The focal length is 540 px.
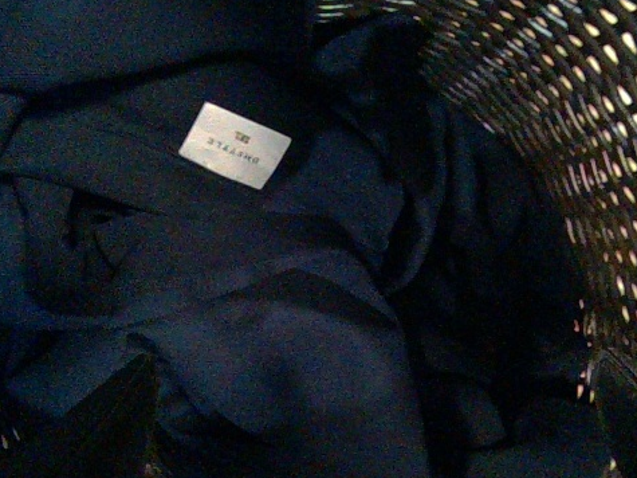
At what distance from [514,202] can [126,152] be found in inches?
7.14

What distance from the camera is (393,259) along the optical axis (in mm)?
248

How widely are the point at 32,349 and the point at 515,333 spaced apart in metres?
0.235

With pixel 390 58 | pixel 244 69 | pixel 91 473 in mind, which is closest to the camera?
pixel 91 473

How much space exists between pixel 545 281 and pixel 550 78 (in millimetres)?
103

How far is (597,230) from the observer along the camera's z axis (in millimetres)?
247

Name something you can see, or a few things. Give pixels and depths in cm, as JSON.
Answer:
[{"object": "clothes", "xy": [288, 321], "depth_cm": 20.3}, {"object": "small cream rectangular tag", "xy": [235, 144], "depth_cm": 20.9}]

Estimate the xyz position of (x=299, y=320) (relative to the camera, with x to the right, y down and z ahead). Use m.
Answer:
(-0.007, 0.031, 0.203)

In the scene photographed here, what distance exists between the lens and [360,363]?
0.204 meters

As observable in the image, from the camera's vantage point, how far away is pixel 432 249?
10.24 inches

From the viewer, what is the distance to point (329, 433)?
0.210 metres

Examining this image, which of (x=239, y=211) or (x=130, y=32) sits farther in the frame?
(x=239, y=211)

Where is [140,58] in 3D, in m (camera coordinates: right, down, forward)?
(-0.058, -0.059, 0.173)

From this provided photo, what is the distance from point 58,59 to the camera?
0.163 m

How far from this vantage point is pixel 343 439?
8.22 inches

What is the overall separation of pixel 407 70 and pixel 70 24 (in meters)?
0.145

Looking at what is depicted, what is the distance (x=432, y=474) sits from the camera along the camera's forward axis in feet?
0.679

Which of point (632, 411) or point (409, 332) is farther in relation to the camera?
point (409, 332)
